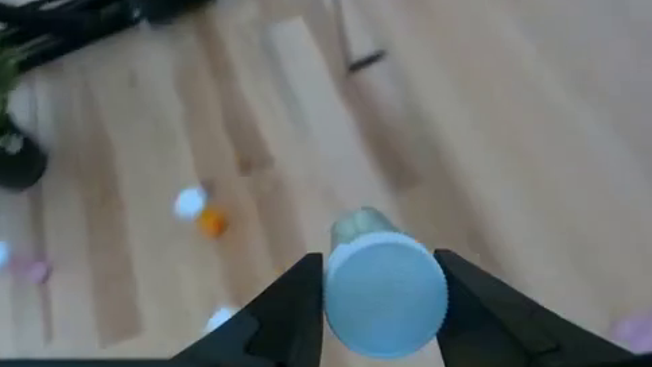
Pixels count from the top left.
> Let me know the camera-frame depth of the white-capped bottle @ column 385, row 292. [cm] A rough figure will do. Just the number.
9
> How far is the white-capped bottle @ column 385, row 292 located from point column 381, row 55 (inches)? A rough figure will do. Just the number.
17
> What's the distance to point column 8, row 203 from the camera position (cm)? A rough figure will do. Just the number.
50
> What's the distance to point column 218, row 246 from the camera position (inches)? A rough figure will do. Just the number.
17
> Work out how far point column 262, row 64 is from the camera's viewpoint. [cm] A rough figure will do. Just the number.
52
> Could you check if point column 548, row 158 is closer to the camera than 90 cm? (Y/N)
Y
